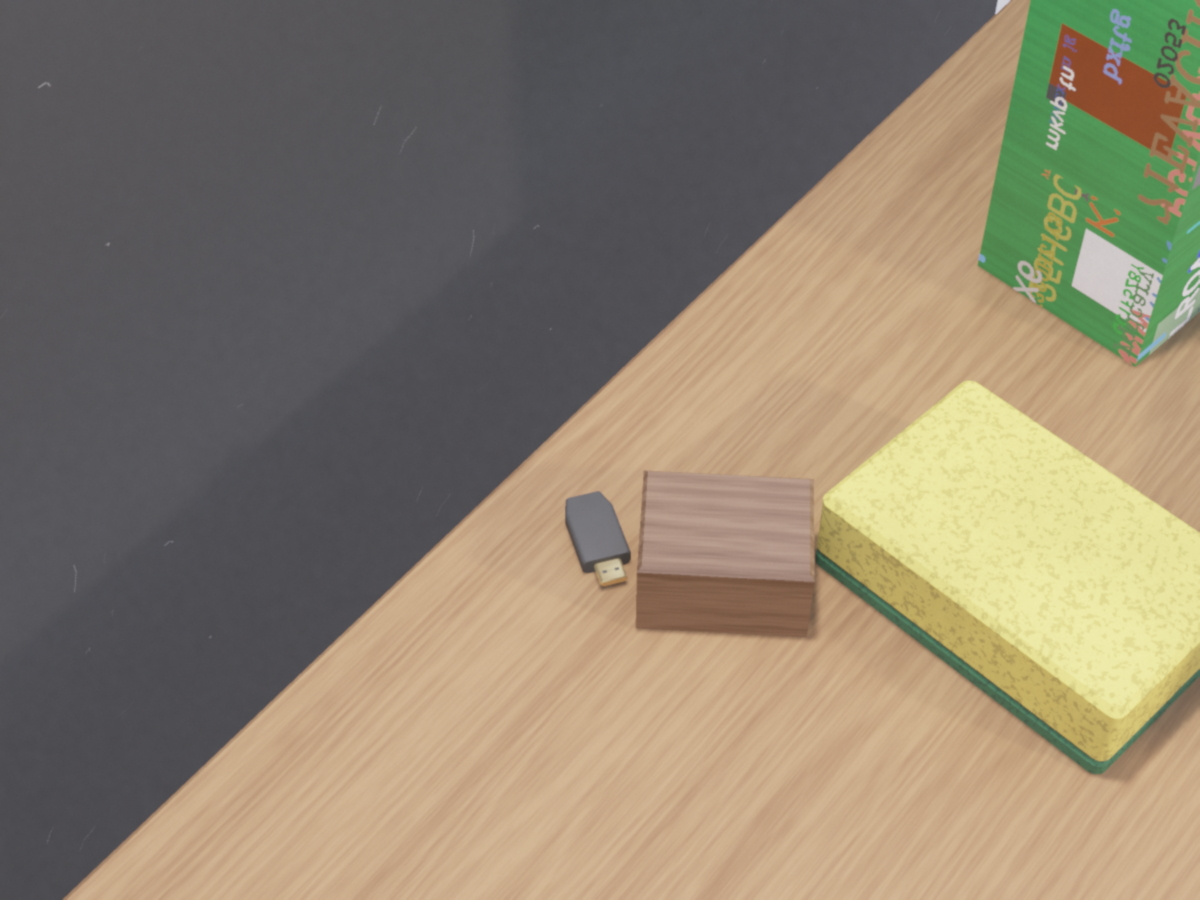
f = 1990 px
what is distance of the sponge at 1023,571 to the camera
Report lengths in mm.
about 542 mm
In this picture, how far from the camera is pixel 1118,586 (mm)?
about 539 mm
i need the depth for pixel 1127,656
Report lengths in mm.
about 524 mm
